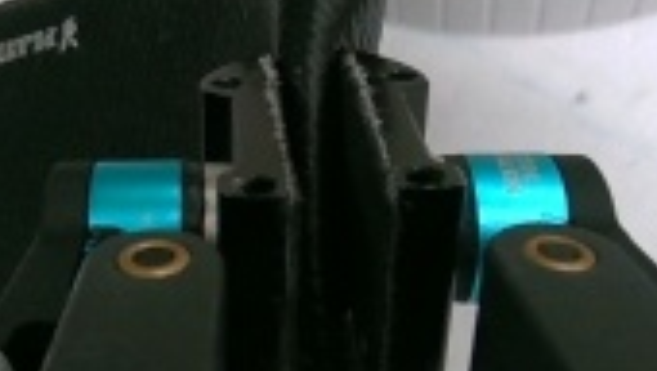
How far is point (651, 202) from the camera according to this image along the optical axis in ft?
0.550

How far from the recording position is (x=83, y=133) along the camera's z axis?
14.3cm

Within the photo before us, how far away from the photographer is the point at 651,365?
64 millimetres

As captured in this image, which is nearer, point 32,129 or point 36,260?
point 36,260

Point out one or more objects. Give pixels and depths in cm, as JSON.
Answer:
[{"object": "wallet", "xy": [59, 117], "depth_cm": 14.8}]

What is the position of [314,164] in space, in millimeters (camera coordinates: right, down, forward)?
(-2, -3, 114)

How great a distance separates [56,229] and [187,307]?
2.5cm

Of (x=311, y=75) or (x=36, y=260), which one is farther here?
(x=311, y=75)

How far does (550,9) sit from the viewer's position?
0.600 ft

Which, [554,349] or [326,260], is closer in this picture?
[554,349]

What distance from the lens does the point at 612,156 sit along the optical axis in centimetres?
17.3

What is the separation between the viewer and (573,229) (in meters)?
0.082

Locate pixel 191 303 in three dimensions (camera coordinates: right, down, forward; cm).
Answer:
(-1.1, 1.0, 6.8)

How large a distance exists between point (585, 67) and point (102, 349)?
0.476 feet

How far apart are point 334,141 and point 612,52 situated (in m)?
0.094

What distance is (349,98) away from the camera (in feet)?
0.361

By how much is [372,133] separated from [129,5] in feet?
0.226

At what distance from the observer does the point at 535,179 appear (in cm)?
9.0
